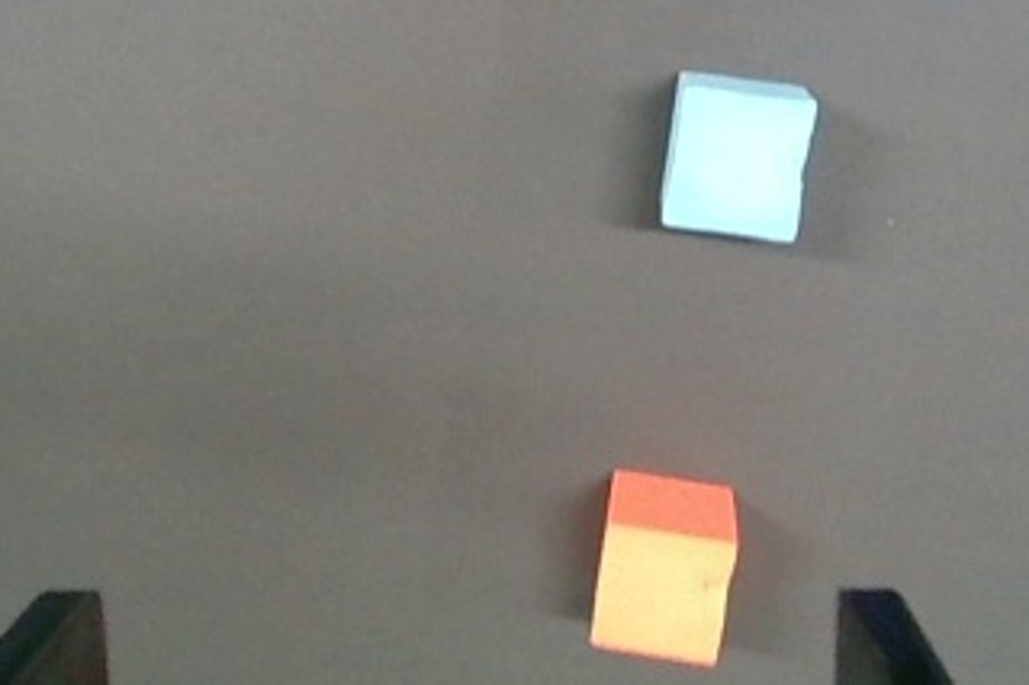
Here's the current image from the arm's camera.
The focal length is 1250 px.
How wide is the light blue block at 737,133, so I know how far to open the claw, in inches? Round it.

2

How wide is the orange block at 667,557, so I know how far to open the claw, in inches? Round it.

2

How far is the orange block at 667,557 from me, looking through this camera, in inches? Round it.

23

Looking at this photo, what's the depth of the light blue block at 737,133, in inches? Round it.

21

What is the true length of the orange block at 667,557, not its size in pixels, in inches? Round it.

3

